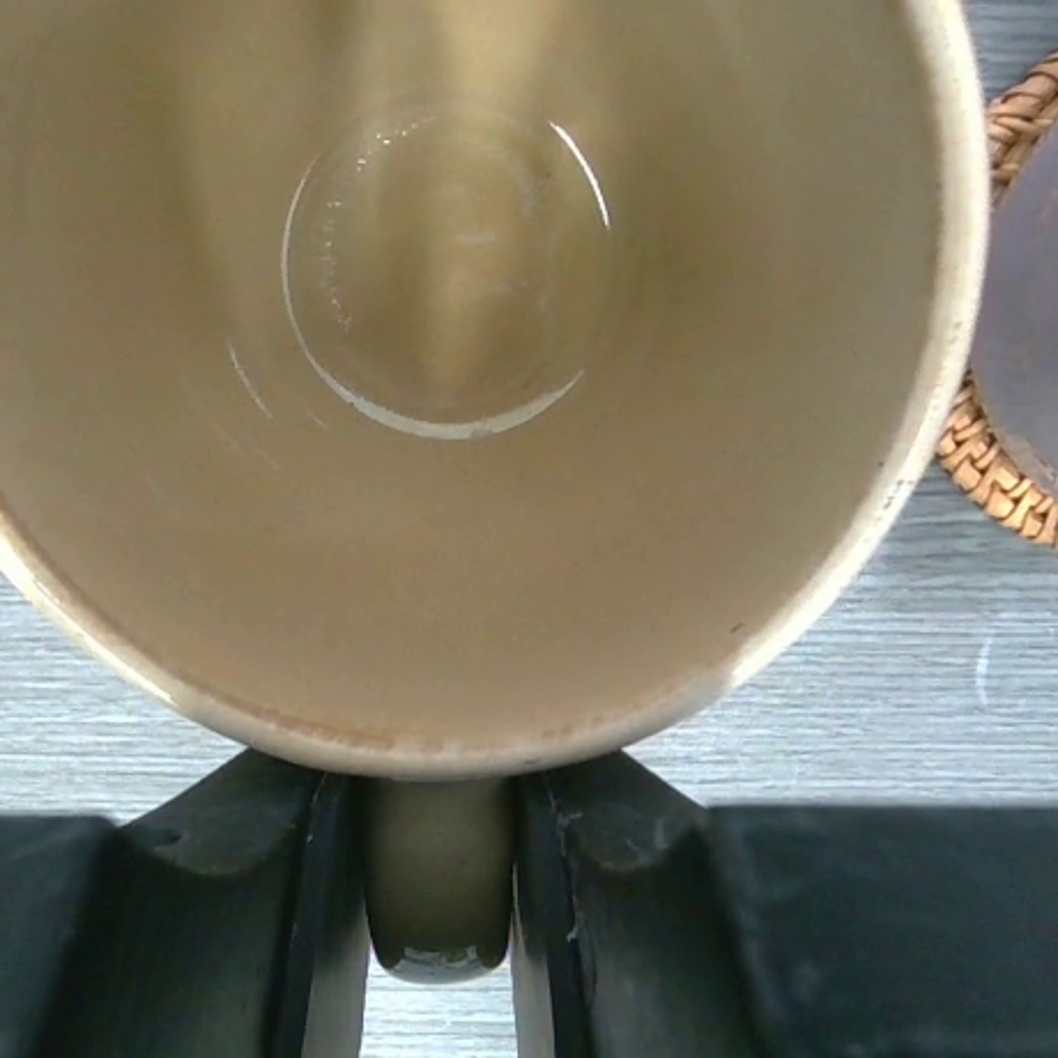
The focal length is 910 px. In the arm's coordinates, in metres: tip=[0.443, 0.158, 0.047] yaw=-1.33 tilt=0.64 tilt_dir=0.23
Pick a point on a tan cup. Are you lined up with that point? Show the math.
Tan cup: at (435, 378)
Going straight down, the gripper lands at: (439, 670)
Error right in the picture ≈ -0.001 m
Error up in the picture ≈ 0.048 m
Picture right, in the arm's axes = (cos(yaw), sin(yaw)) = (cos(-1.33), sin(-1.33)) = (0.238, -0.971)
Picture up, in the arm's axes = (-sin(yaw), cos(yaw)) = (0.971, 0.238)
Move = error right × picture right + error up × picture up = -0.001 × (0.238, -0.971) + 0.048 × (0.971, 0.238) = (0.046, 0.012) m
Target = tip + move = (0.443, 0.158) + (0.046, 0.012) = (0.489, 0.170) m
Length of the move = √(0.046² + 0.012²) = 0.048 m
Lined up (within 0.02 m)? 0.048 ≥ 0.02, so no
